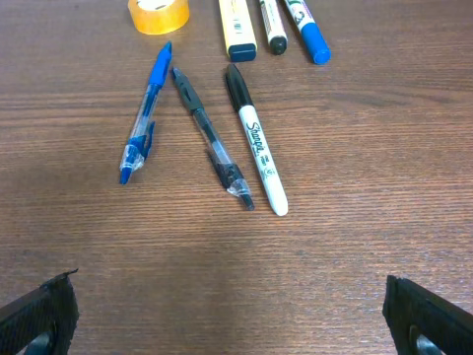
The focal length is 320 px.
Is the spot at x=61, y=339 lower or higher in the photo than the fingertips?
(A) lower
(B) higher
A
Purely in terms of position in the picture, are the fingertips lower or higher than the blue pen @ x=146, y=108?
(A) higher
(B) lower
B
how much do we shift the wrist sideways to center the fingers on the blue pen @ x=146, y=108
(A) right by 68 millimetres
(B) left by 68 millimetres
B
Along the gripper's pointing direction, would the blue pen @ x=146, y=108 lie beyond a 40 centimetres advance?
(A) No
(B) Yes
A
